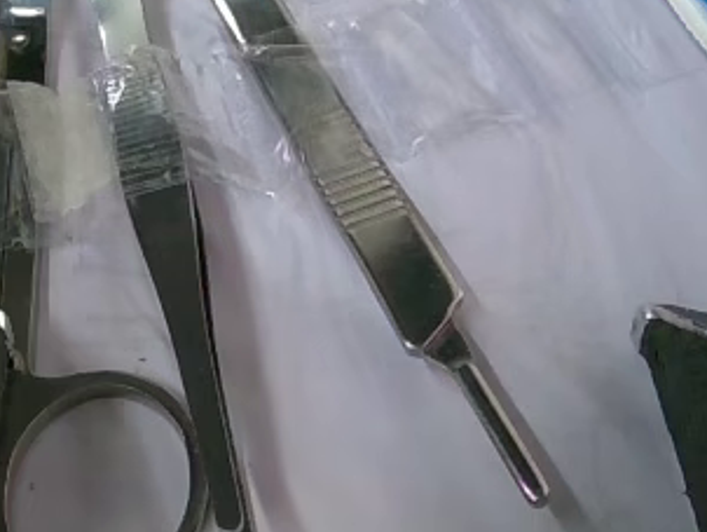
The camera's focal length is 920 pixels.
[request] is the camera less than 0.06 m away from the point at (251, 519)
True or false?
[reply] False
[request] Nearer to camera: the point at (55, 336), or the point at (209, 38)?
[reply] point at (55, 336)
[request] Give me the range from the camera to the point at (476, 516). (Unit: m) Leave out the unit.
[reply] 0.097
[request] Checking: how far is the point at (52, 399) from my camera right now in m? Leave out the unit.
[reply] 0.101
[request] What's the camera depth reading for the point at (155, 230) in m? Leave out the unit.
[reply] 0.117
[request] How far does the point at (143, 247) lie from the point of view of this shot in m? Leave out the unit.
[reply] 0.115
